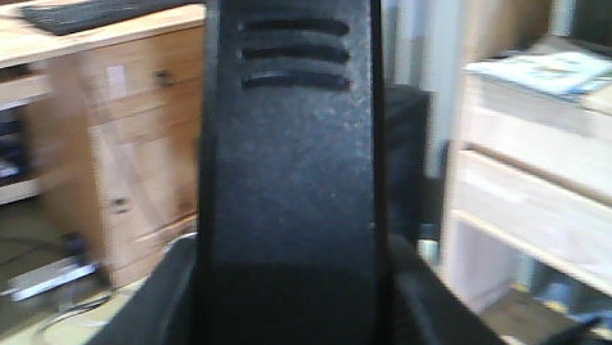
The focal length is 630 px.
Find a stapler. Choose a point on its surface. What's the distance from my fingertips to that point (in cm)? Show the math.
Where the fingertips would meet: at (290, 279), depth ~ 12.0 cm
Stapler: at (292, 200), depth ~ 10.9 cm
Forward = object depth - fingertip depth = 10.9 - 12.0 = -1.1 cm
Right of the fingertips ~ 0.0 cm
Down from the fingertips ~ -1.6 cm
Total distance = sqrt(forward**2 + right**2 + down**2) = sqrt((-1.1)**2 + 0.0**2 + (-1.6)**2) = 1.9 cm
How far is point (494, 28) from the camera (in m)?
1.189
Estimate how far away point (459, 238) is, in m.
1.323
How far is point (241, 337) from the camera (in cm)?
10.1
